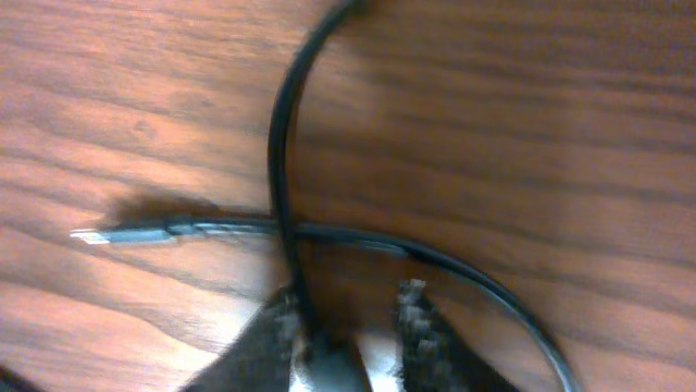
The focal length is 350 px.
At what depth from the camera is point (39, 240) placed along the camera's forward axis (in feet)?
0.364

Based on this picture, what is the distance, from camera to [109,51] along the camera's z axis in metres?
0.104

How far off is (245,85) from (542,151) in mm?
82

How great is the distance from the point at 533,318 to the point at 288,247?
0.227 feet

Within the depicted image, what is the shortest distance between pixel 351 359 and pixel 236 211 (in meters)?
0.053

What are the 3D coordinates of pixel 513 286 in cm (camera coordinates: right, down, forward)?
(4.5, 2.5, 9.4)

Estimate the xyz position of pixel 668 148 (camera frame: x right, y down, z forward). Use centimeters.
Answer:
(8.1, -1.1, 8.7)

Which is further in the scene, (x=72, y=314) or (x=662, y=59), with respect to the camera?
(x=72, y=314)

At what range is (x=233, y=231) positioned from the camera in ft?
0.337

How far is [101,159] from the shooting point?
107 millimetres

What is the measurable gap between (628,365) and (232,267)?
0.110 m

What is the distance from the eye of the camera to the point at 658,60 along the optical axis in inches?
3.41

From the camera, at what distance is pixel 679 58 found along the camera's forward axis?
3.39 inches

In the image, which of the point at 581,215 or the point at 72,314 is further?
the point at 72,314

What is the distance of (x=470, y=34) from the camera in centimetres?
9.2

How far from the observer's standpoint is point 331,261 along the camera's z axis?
0.326 ft
